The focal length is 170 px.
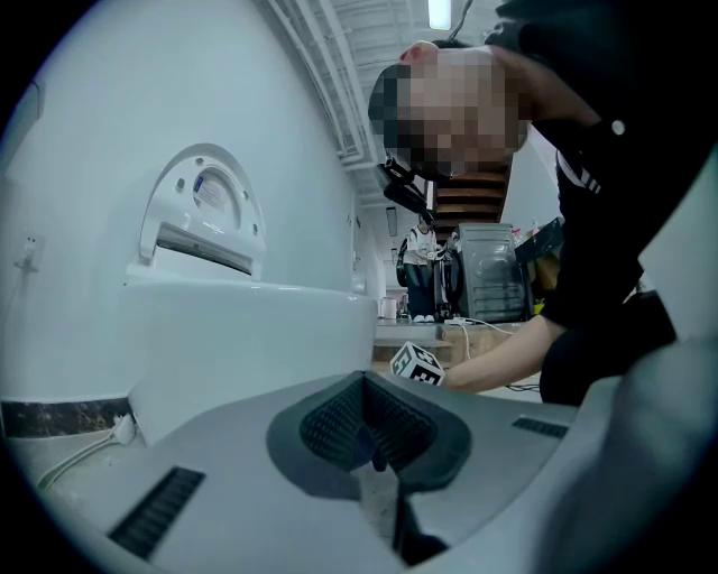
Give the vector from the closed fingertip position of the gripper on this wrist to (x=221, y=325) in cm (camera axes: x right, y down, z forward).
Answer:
(-11.7, -2.4, 0.1)

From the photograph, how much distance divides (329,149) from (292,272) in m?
1.684

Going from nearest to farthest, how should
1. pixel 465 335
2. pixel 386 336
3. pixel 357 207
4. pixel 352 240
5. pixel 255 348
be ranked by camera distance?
pixel 255 348 → pixel 465 335 → pixel 386 336 → pixel 352 240 → pixel 357 207

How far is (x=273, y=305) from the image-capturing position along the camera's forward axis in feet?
0.434

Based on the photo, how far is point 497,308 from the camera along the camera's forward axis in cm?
107.7

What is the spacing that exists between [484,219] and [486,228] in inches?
71.42

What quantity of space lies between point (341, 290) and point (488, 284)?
151.9 cm

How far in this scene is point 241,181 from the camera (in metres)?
0.574

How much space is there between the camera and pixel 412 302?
211.7 centimetres

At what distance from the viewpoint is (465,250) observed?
1.218 metres

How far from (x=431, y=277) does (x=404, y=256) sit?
1.497 feet

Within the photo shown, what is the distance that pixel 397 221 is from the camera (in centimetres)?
378.3

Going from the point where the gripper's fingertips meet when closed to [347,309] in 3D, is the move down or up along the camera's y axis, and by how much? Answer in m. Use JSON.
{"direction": "up", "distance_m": 0.030}

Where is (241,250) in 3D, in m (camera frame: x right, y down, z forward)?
(-0.373, -0.120, 0.470)

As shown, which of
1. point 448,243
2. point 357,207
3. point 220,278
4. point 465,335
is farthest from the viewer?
point 357,207

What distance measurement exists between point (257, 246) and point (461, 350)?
4.068ft

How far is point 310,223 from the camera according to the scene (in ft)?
4.366

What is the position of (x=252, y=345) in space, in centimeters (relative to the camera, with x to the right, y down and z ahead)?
(-8.8, 4.8, 12.3)

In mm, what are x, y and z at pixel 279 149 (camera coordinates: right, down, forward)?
(-534, -935, 891)

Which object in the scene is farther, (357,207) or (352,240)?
(357,207)

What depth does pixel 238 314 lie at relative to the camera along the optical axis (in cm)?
11.8

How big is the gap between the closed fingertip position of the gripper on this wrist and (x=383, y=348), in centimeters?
91.2

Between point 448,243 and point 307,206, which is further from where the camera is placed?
point 448,243

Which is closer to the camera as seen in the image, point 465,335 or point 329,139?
point 465,335

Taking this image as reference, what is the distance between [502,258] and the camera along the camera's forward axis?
1.121 meters

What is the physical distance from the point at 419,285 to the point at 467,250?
3.105 feet

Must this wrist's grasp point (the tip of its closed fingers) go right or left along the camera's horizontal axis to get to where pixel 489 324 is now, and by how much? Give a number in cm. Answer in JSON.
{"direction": "right", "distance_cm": 89.2}
